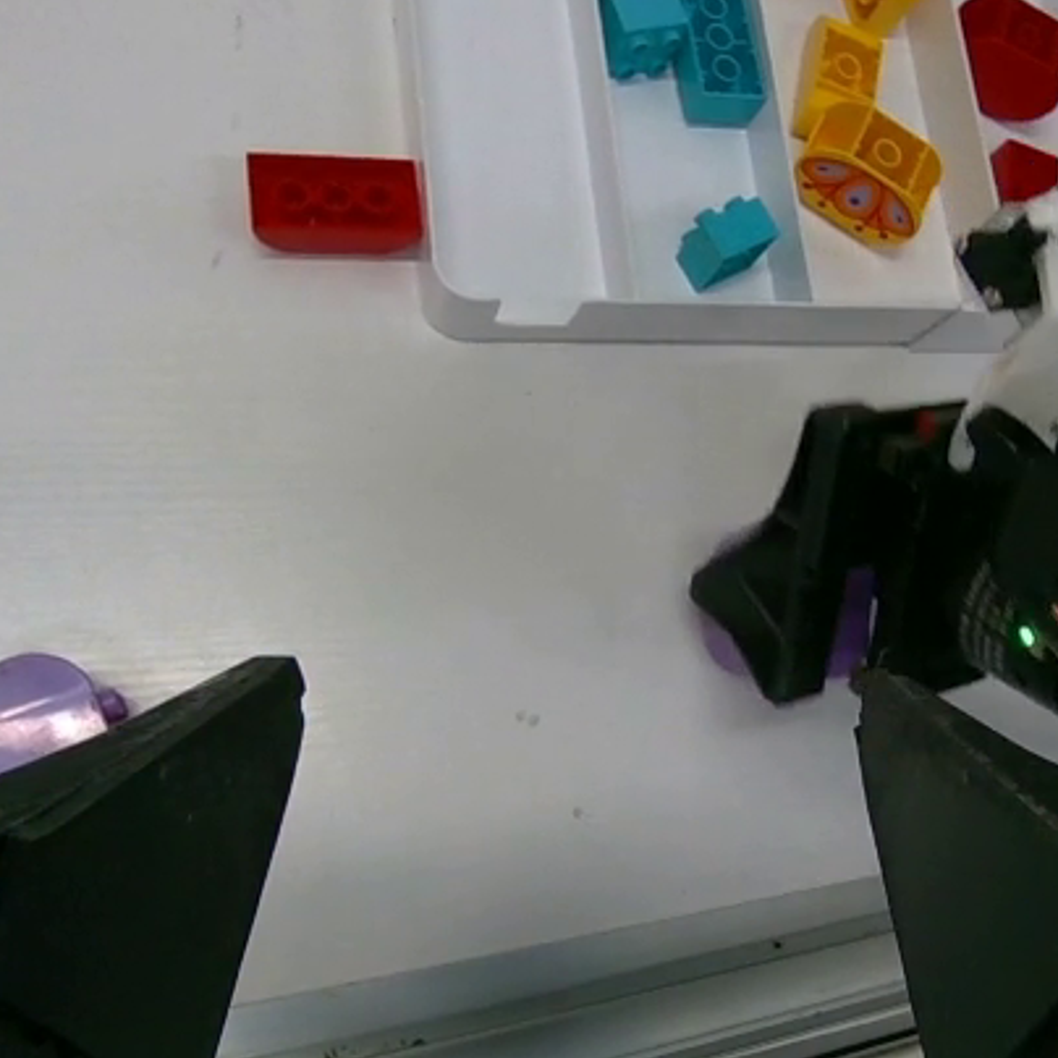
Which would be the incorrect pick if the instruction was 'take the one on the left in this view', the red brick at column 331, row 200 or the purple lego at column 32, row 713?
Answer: the red brick
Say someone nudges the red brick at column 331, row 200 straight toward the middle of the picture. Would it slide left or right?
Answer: right
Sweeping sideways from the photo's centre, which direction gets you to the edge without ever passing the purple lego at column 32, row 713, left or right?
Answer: right
